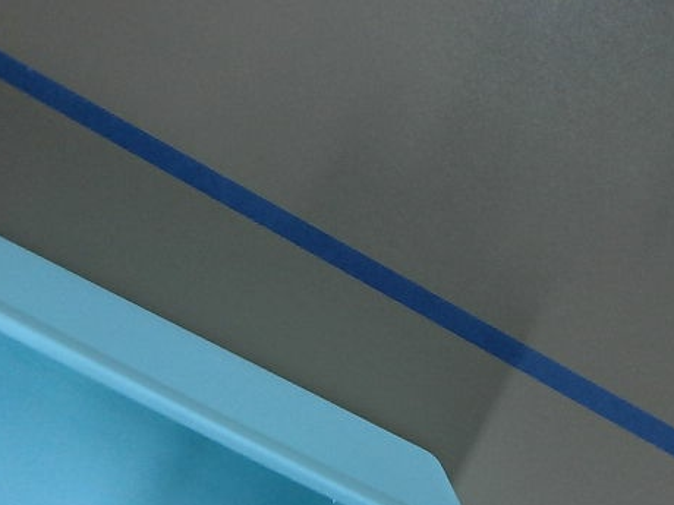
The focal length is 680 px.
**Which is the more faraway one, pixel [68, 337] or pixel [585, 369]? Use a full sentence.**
Of pixel [68, 337] and pixel [585, 369], the camera is farther from pixel [585, 369].

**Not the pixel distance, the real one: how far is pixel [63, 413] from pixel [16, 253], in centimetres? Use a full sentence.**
The actual distance between pixel [63, 413] and pixel [16, 253] is close to 6.8 cm.

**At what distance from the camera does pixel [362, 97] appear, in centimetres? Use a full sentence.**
Pixel [362, 97] lies at roughly 27.3 cm from the camera.

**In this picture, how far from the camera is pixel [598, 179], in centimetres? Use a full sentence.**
From the lens, pixel [598, 179] is about 26.4 cm away.

